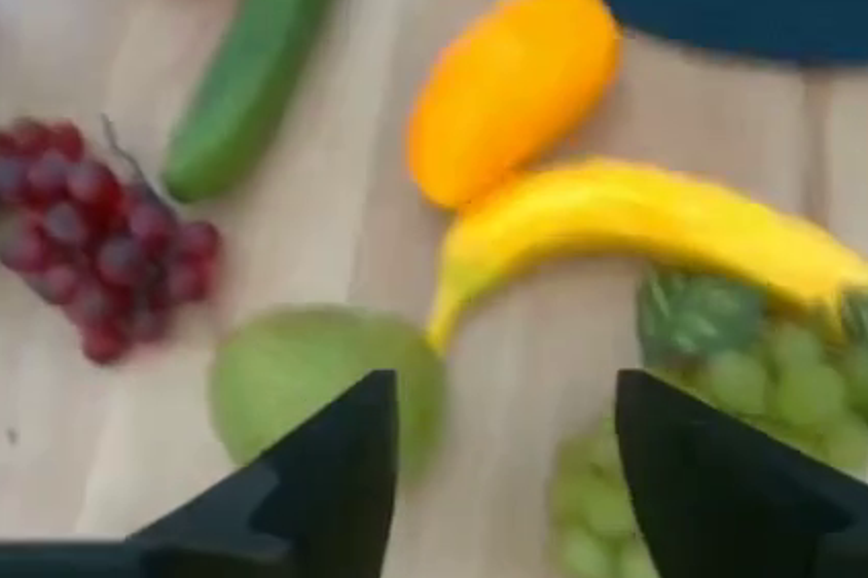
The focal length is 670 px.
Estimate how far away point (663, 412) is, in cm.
8.5
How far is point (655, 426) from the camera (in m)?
0.087
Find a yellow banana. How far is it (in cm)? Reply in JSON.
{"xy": [599, 204], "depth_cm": 25.4}
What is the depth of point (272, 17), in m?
0.291
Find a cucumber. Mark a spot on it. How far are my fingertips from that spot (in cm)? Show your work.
Where the fingertips would meet: pixel (505, 400), depth: about 11.0 cm
Cucumber: pixel (225, 132), depth: about 27.9 cm
Forward = object depth - fingertip depth = 27.9 - 11.0 = 16.9 cm
Right of the fingertips: about -10.2 cm
Down from the fingertips: about -8.2 cm
Straight-line distance = sqrt(forward^2 + right^2 + down^2) = sqrt(16.9^2 + (-10.2)^2 + (-8.2)^2) = 21.4 cm
